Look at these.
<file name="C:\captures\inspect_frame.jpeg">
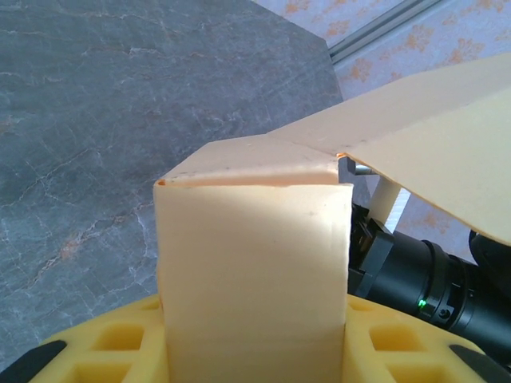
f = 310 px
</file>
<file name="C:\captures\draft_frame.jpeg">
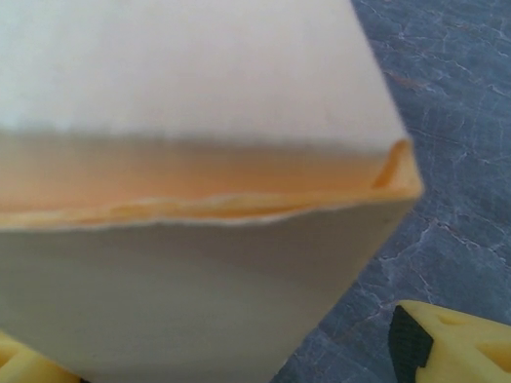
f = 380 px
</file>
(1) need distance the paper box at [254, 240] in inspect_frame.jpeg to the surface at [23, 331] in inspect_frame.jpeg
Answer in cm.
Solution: 22.8 centimetres
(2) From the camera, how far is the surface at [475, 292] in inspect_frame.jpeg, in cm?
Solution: 17.6 centimetres
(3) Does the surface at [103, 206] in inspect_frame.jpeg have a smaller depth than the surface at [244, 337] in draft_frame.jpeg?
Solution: no
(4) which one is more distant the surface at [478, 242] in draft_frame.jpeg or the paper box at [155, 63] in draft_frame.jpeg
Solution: the surface at [478, 242] in draft_frame.jpeg
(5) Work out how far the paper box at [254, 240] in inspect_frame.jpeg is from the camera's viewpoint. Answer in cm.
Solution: 6.1 centimetres
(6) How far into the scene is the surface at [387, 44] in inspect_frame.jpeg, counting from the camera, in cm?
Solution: 66.0 centimetres
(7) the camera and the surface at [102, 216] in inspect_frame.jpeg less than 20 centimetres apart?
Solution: no
